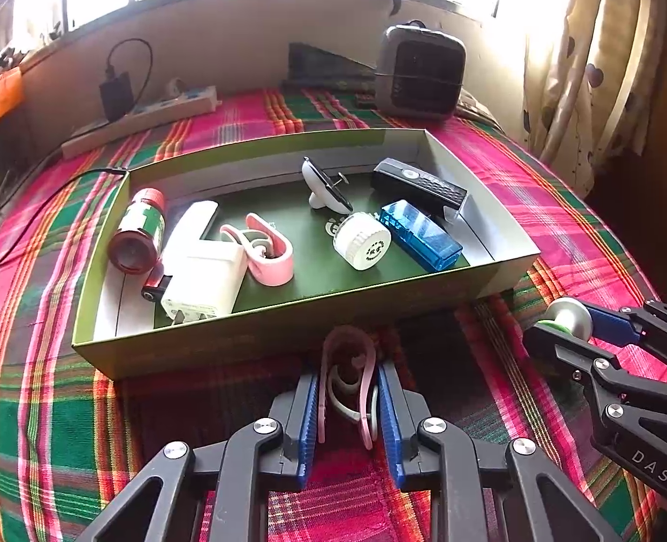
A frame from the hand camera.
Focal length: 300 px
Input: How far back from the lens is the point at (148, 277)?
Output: 14.2 centimeters
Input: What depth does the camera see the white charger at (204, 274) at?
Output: 13.2 centimeters
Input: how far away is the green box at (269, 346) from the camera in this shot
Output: 12.3 centimeters
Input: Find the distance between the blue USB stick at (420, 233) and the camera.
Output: 16.7 centimeters
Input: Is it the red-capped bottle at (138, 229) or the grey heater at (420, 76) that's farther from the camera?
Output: the grey heater
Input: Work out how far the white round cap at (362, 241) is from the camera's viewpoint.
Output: 14.7 centimeters
